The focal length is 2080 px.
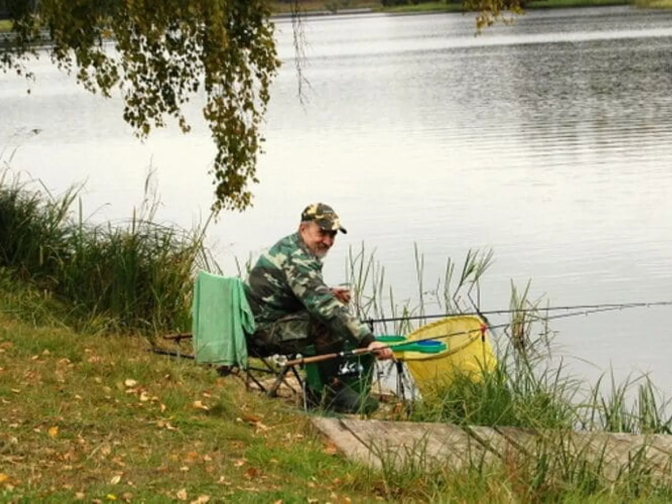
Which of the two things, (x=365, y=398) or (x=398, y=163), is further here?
(x=398, y=163)

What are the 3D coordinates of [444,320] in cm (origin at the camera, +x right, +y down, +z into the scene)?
(75, 47, 1432)

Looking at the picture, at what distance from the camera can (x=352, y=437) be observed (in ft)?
35.8

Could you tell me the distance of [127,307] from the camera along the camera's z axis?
16386mm

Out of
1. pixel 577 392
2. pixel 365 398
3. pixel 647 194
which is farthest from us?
pixel 647 194

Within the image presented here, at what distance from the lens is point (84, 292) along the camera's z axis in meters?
16.4

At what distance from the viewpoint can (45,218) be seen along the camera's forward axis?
1779 cm

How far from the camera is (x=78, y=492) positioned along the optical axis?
8.89 meters

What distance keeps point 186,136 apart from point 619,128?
10269 mm

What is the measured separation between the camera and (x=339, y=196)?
32037 mm

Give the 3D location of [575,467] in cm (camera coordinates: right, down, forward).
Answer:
(114, 102, 988)

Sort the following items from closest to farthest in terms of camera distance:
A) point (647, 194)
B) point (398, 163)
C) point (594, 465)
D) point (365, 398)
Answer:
1. point (594, 465)
2. point (365, 398)
3. point (647, 194)
4. point (398, 163)

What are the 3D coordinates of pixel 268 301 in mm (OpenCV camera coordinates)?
(-417, 306, 12793)

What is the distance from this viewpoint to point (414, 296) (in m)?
21.0

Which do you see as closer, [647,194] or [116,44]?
[116,44]

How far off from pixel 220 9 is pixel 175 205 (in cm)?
1661

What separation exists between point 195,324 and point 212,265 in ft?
23.0

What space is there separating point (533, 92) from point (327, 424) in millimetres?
47071

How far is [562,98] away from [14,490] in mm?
46044

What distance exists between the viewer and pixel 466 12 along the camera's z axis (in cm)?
1536

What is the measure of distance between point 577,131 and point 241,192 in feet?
86.0

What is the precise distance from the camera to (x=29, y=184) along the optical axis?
34759mm

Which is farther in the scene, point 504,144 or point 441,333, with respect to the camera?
point 504,144
